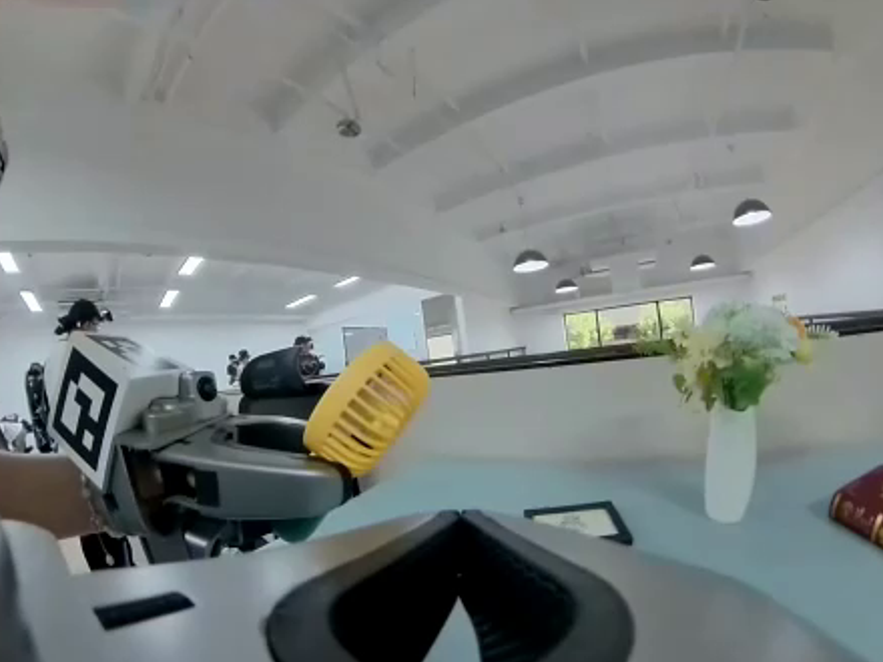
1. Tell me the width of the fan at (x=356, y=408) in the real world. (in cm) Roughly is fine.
My estimate is 4 cm.
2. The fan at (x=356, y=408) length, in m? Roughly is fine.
Around 0.07 m long.
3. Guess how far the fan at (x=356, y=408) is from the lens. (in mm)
136 mm from the camera.
